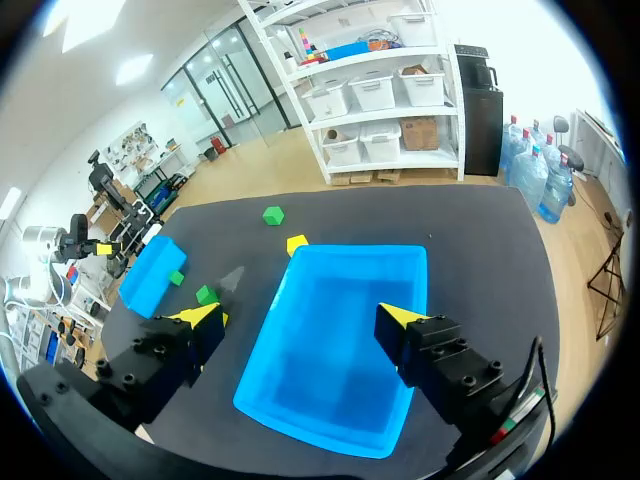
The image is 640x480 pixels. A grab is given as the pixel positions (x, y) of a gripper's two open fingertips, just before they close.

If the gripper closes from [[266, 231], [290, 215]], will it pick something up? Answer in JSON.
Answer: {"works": false, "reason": "slips"}

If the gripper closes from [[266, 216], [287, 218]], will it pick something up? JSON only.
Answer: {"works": true}

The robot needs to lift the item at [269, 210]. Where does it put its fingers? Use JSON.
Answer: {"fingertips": [[263, 226], [286, 210]]}

